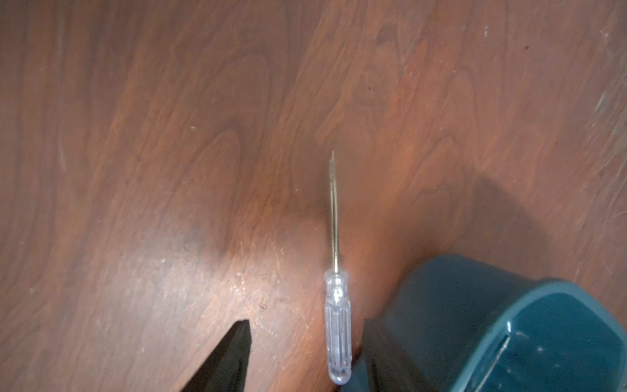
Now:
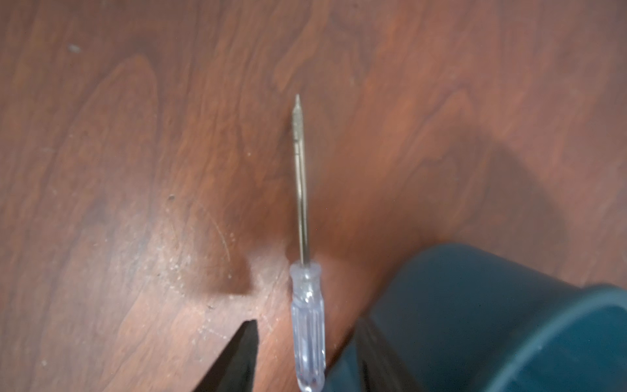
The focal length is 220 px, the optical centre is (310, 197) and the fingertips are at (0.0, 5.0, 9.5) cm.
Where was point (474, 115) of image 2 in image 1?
[460, 155]
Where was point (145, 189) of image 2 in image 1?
[225, 217]
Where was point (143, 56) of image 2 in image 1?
[233, 130]
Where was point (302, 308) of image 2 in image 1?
[335, 307]
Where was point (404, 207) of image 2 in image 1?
[410, 225]
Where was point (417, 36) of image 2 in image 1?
[413, 104]
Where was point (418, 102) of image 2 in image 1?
[416, 148]
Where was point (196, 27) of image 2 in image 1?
[267, 109]
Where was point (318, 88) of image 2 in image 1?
[344, 143]
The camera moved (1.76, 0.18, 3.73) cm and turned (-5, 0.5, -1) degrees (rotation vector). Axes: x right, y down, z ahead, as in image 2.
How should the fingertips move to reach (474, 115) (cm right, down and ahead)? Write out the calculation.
Match in image 1: (460, 155)
Lens distortion: small, but non-square pixels can throw off triangulation
Depth by eye ~ 12.6 cm
Right of the camera ~ 9.5 cm
Down from the camera ~ -4.4 cm
Offset = (right, down, depth) - fingertips = (9.5, -4.4, 12.6) - (0.0, 5.0, 9.5) = (9.5, -9.4, 3.1) cm
Between the fingers? no
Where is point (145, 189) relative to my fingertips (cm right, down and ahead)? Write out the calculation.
Match in image 1: (225, 217)
Lens distortion: small
With the camera's turn undone = (225, 217) rotated by (5, -0.5, 1) degrees = (223, 196)
Parallax in x = 223 - 145 = 78 px
Pixels from centre = 223 - 310 = -87 px
Depth = (focal length * move right - pixels from centre * move ahead) / parallax = (220 * 1.76 - (-87) * 3.73) / 78 = (387.2 - (-324.51)) / 78 = 711.71 / 78 = 9.1 cm
Right of the camera = (x - centre x) * depth / focal length = (145 - 310) * 9.1 / 220 = -6.8 cm
Down from the camera = (y - centre y) * depth / focal length = (189 - 197) * 9.1 / 220 = -0.3 cm
Offset = (right, down, depth) - fingertips = (-6.8, -0.3, 9.1) - (0.0, 5.0, 9.5) = (-6.8, -5.3, -0.4) cm
Between the fingers? no
